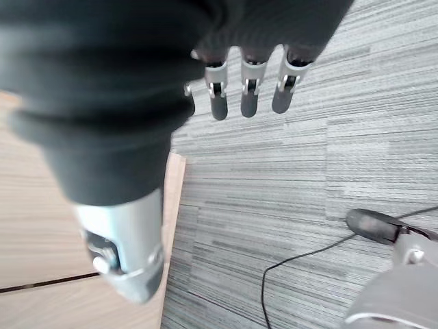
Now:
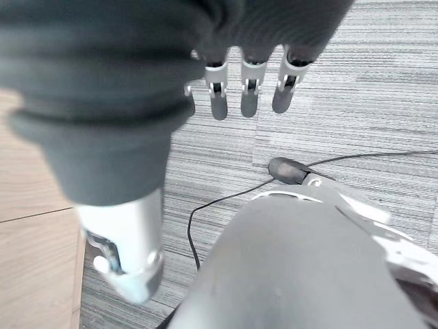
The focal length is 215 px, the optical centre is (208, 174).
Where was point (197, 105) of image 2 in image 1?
[261, 162]
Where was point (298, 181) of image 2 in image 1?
[388, 237]
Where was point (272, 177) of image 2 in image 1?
[352, 232]
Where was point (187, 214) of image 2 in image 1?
[258, 274]
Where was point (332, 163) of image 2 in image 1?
[430, 214]
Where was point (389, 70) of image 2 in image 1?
out of view
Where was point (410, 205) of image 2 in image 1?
out of view
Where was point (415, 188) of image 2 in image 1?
out of view
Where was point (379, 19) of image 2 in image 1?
out of view
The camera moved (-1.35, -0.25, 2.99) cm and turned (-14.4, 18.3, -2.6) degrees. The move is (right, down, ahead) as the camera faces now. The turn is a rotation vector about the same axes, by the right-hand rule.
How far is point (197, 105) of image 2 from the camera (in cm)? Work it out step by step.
Same point in image 1: (261, 162)
Lens distortion: small
With the camera's turn undone = (261, 162) rotated by (14.4, -18.3, 2.6) degrees = (193, 107)
Disparity in x = 193 - 197 = -4 px, too small to triangulate
Estimated depth ≈ 63.4 cm
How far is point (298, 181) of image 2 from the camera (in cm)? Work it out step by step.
Same point in image 1: (388, 237)
Lens distortion: small
With the camera's turn undone = (388, 237) rotated by (14.4, -18.3, 2.6) degrees = (288, 180)
Disparity in x = 288 - 298 = -10 px
Pixels from centre = 288 - 208 = 80 px
Depth = (focal length · move right - pixels from centre · move ahead) / disparity = (215 · (-1.35) - 80 · 2.99) / (-10) = (-290.25 - 239.2) / (-10) = -529.45 / (-10) = 52.9 cm
